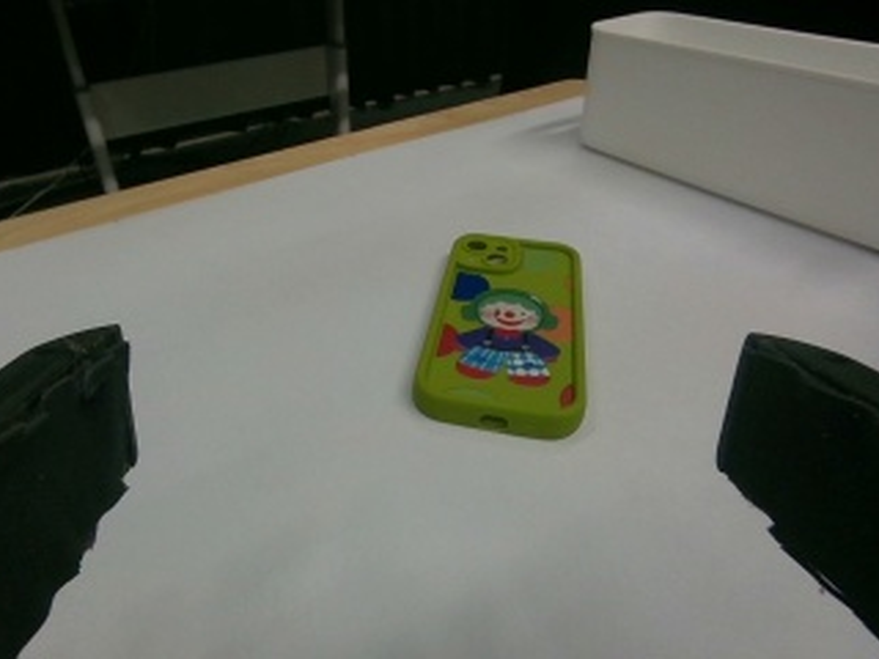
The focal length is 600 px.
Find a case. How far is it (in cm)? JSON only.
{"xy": [501, 358], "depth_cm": 27.9}
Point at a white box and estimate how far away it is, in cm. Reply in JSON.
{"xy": [797, 119], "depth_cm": 36.8}
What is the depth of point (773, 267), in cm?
35.7
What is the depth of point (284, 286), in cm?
35.0
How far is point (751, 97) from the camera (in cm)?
38.4
